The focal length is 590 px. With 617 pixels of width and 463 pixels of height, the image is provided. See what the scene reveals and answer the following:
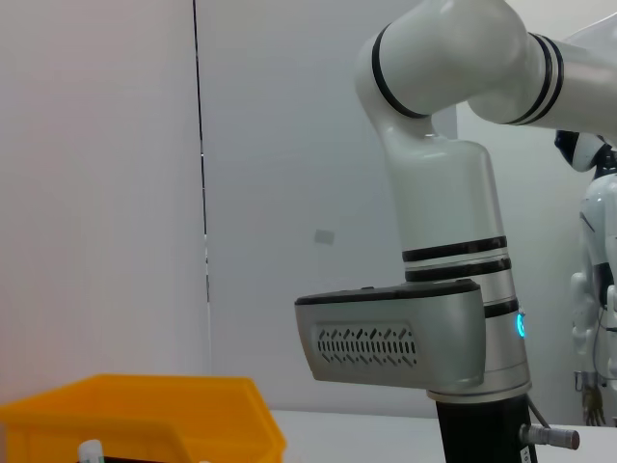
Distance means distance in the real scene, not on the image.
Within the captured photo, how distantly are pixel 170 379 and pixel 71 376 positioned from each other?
0.136 m

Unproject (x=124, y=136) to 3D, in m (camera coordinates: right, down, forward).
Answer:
(-0.230, -0.127, 0.767)

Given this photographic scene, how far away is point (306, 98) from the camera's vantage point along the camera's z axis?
893 mm

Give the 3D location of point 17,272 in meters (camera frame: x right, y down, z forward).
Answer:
(-0.285, 0.039, 0.595)

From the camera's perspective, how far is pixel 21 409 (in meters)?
0.525

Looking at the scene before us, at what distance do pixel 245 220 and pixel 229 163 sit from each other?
0.094 metres

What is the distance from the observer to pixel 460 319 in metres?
0.330

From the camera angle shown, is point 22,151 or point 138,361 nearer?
point 22,151

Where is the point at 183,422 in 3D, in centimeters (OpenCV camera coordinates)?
(-11.8, 18.7, 58.7)

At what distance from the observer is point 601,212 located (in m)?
1.863

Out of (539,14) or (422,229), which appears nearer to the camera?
(422,229)

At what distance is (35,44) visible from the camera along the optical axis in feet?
2.082

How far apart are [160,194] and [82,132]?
16.4 cm

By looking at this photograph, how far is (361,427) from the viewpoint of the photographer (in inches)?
31.13

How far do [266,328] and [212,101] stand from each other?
37.0 cm

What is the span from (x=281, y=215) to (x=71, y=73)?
35.8 centimetres

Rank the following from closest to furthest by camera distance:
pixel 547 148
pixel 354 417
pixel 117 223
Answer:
1. pixel 117 223
2. pixel 354 417
3. pixel 547 148

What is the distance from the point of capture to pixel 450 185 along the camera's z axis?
372mm

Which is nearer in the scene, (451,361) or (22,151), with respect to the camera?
(451,361)

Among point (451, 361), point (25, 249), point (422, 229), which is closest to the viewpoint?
point (451, 361)

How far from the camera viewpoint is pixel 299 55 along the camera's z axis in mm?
896

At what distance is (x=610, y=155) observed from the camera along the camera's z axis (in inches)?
76.25

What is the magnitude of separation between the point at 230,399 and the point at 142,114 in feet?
1.403
